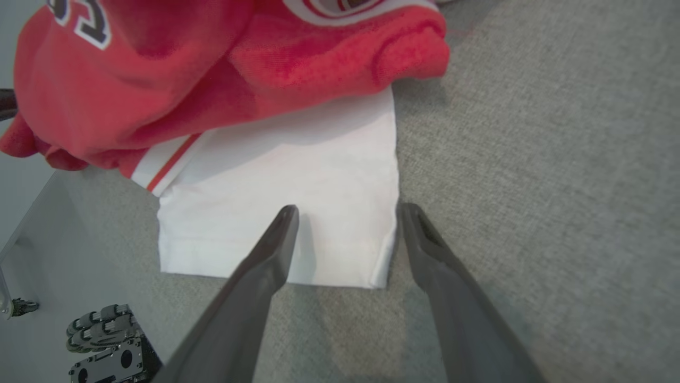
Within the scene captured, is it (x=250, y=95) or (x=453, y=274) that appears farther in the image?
(x=250, y=95)

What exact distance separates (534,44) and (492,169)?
5.3 centimetres

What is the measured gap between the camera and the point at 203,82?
9.2 cm

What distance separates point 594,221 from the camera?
7.5 centimetres

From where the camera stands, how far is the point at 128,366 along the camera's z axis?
333mm

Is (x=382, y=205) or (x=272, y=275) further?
(x=382, y=205)

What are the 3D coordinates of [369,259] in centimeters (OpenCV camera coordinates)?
(1.1, 2.5, 9.4)

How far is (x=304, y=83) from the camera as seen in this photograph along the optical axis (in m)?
0.085

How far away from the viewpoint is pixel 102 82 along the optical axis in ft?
0.325

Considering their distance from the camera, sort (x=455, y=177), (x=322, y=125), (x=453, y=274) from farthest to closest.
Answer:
(x=322, y=125), (x=455, y=177), (x=453, y=274)

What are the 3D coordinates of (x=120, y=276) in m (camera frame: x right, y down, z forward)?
(-0.136, 0.054, 0.159)

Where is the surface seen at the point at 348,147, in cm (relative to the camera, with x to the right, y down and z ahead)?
(0.4, -1.7, 10.9)

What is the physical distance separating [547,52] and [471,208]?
66 millimetres

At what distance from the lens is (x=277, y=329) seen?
104 millimetres

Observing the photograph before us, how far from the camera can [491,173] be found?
0.088m

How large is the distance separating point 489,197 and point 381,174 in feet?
0.122

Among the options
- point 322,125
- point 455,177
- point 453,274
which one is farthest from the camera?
point 322,125

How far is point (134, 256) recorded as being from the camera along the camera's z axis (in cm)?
15.3

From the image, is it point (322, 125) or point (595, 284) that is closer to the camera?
point (595, 284)

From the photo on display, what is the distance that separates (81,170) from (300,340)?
235mm

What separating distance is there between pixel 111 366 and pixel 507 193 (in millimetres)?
513

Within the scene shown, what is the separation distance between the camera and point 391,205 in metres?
0.096

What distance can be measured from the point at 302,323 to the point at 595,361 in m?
0.090
